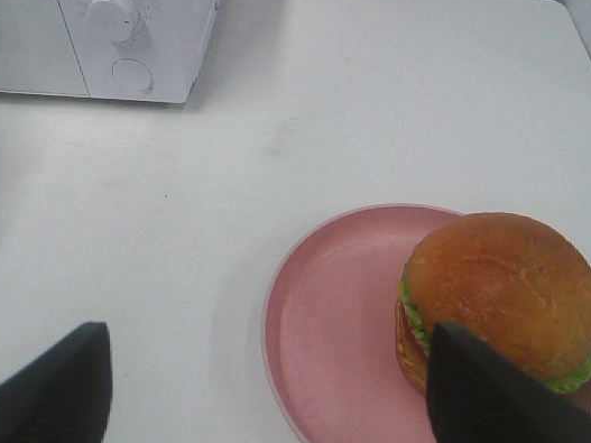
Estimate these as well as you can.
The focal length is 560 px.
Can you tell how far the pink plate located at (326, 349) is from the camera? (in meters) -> About 0.371 m
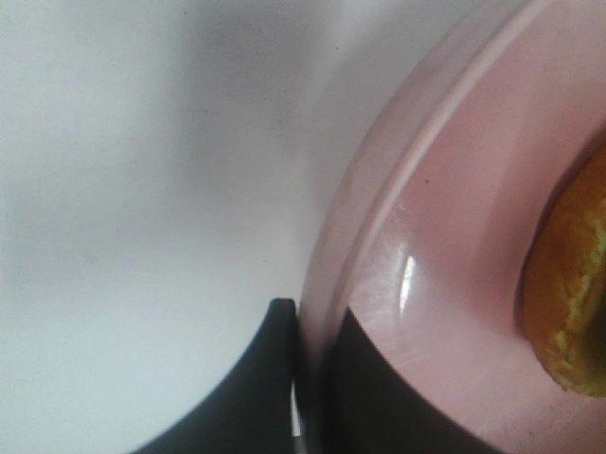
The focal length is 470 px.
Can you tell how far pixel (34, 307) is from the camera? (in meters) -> About 0.147 m
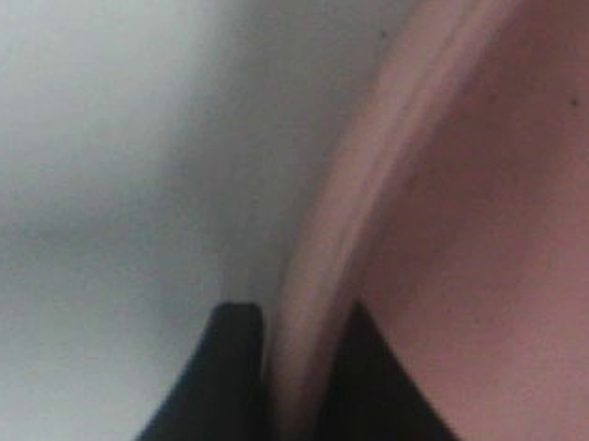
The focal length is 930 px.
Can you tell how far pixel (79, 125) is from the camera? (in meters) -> About 0.107 m
